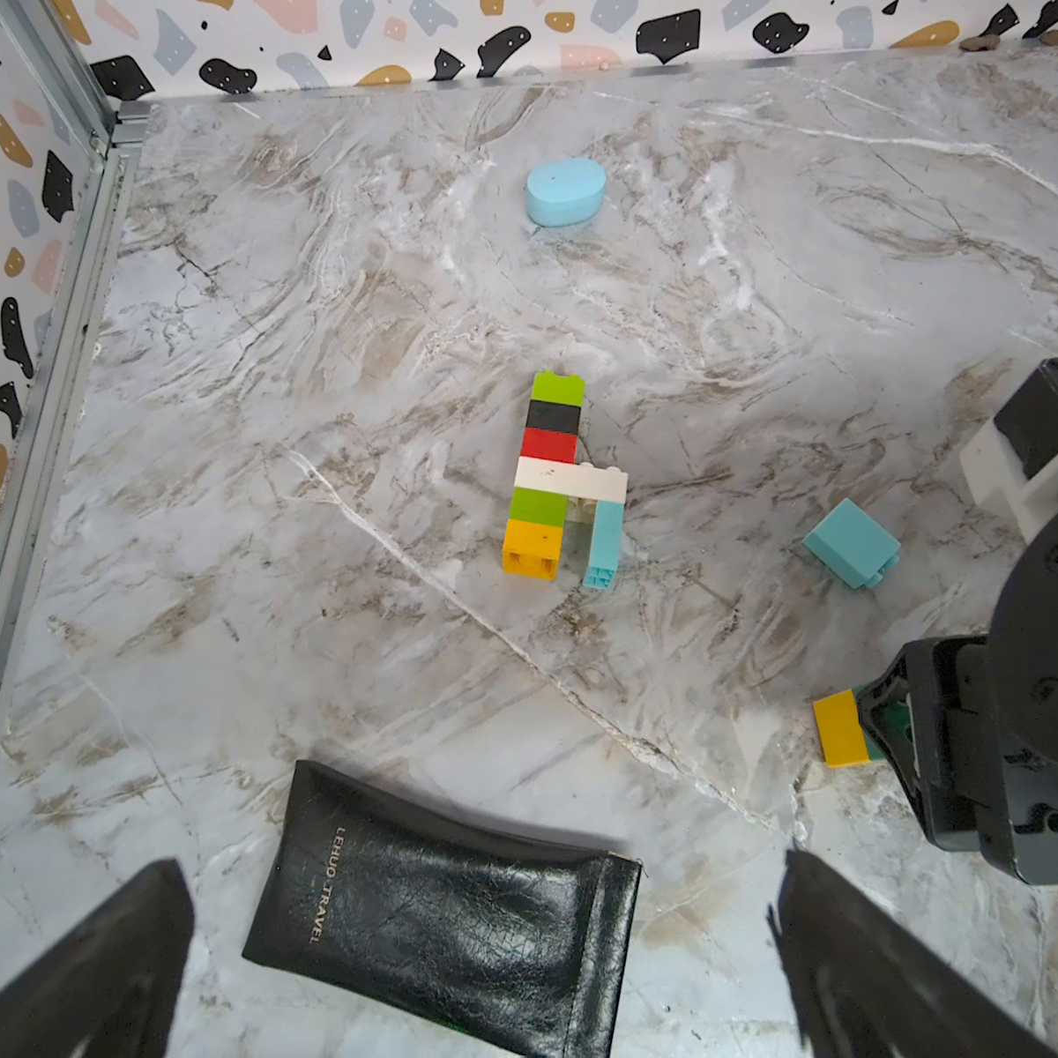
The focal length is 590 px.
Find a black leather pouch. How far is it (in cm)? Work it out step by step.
Position in the image: (471, 923)
Endpoints: (274, 864), (622, 971)
Size in the image = sqrt((622 - 274)^2 + (971 - 864)^2) = 364 px
True size ≈ 17.2 cm
Distance from the camera = focal length * true size / size in the image = 590 * 17.2 / 364 = 27.9 cm
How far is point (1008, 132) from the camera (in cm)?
48.1
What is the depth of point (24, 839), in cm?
31.7
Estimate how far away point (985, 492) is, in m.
0.207
